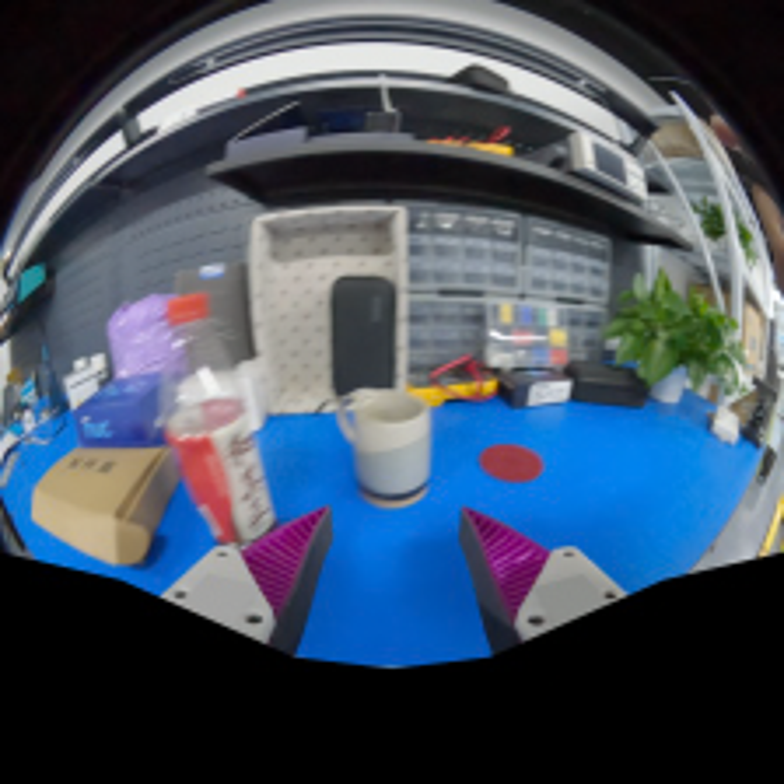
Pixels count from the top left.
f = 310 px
To guard the cup against a sideways collision with the red disc, on which side of the cup should a bumper go, right or left?
Answer: right
From the camera's perspective, is 'to the left of the red disc' a wrong description of where the cup is?
Answer: no
